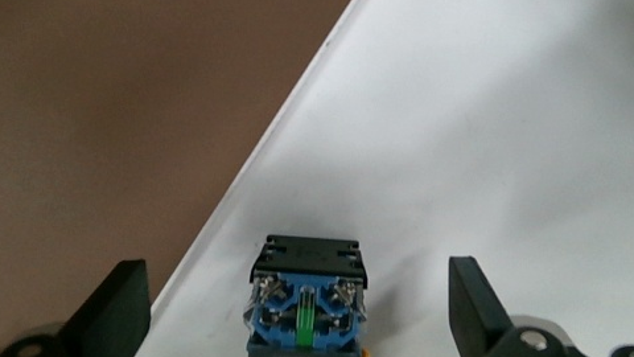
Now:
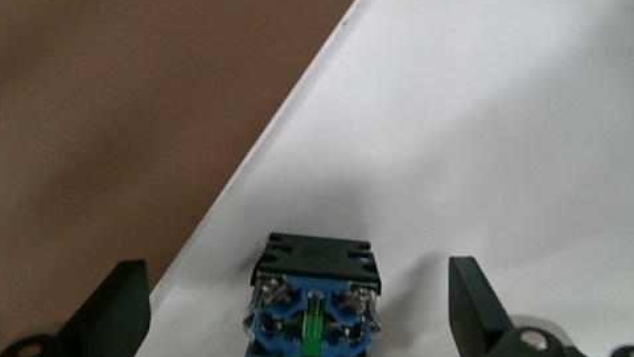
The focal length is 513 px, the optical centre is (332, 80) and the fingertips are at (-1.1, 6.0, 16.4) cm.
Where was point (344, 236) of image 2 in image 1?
[334, 236]
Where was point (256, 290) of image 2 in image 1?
[255, 287]
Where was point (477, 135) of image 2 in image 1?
[456, 139]
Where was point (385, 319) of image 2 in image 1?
[373, 310]
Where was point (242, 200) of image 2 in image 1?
[241, 205]
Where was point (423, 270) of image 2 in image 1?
[409, 264]
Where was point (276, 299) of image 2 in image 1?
[272, 294]
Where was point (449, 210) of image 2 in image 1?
[434, 210]
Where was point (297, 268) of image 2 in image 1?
[290, 266]
